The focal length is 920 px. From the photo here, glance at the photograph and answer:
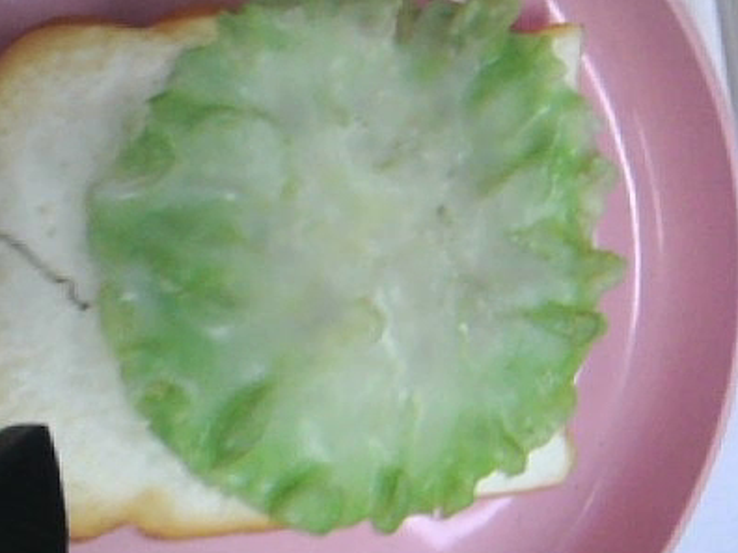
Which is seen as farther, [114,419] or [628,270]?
[628,270]

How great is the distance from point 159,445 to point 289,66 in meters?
0.07

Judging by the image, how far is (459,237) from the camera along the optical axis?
190 mm

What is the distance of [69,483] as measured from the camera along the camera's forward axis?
0.17m

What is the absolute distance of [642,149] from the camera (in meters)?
0.23

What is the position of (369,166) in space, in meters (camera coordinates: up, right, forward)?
(0.022, 0.000, 0.179)

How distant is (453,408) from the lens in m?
0.20

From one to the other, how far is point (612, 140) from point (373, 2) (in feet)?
0.26

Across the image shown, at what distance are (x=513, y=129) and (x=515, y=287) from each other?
0.03m

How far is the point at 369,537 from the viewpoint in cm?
22.1

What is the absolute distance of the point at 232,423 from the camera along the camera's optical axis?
0.567ft

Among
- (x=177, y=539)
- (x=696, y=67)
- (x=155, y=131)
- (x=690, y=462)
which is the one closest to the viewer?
(x=155, y=131)

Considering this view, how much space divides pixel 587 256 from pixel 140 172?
0.10 m

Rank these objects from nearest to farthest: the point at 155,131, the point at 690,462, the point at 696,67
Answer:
the point at 155,131, the point at 696,67, the point at 690,462

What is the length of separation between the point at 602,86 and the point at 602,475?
0.10 metres

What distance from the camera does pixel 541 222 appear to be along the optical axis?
0.20 m

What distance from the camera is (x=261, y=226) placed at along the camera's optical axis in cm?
16.9

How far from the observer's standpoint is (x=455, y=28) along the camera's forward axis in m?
0.18

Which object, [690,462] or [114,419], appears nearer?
[114,419]

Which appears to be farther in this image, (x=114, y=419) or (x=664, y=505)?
(x=664, y=505)

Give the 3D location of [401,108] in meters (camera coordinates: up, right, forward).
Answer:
(0.033, 0.006, 0.182)

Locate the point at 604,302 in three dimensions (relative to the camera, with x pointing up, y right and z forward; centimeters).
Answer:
(-0.7, 6.1, 23.5)

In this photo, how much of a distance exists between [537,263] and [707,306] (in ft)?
0.20
